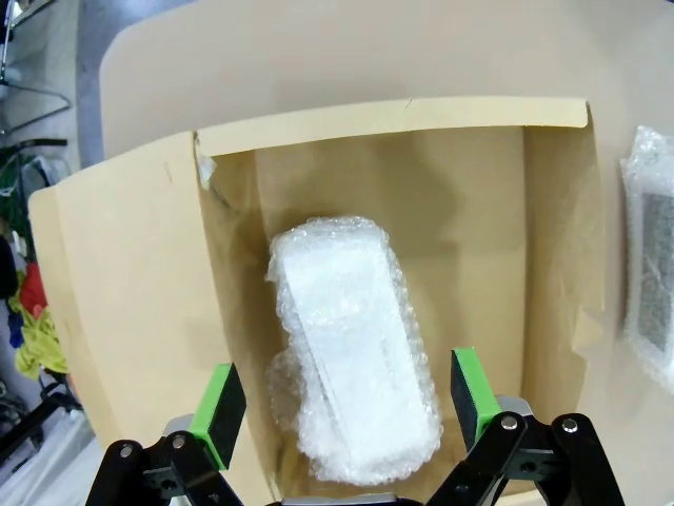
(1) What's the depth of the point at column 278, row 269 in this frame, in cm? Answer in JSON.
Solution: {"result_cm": 17.9}
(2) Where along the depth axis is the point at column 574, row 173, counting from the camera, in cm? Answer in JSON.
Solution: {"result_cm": 16.9}
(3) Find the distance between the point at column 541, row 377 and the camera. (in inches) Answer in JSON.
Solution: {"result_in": 9.0}
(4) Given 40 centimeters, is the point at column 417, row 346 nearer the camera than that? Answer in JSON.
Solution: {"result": true}
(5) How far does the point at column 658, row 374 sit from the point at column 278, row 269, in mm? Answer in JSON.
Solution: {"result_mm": 267}
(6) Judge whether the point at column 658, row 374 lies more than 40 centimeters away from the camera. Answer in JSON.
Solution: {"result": false}
